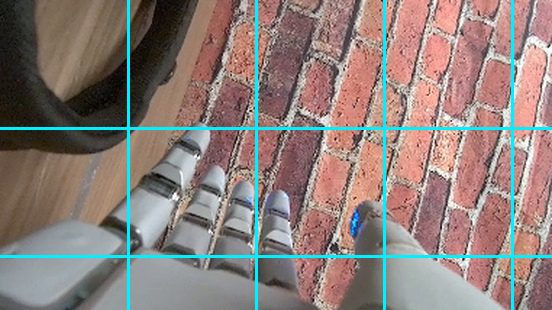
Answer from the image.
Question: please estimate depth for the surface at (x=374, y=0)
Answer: ~25.6in.

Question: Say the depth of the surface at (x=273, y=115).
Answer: ~22.9in.

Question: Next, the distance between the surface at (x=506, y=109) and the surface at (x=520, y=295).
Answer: ~13.6in.

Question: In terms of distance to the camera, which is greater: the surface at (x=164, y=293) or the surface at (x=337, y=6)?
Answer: The surface at (x=337, y=6).

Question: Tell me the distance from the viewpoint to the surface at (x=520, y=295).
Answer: ~25.1in.

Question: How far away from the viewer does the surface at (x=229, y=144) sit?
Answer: ~22.1in.

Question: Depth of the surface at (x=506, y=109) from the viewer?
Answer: ~26.7in.

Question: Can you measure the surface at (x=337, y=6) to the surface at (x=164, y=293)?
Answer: ~25.6in.

